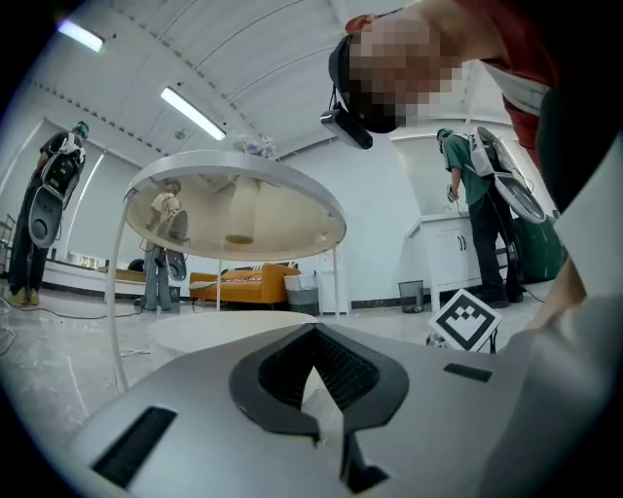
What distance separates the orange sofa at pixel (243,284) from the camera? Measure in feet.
5ft
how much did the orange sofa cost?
i can't tell the sofa's price from the photo.
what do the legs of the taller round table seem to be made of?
white-painted metal, by the look of it
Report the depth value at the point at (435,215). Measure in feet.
3ft
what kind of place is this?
a bright indoor room with white walls
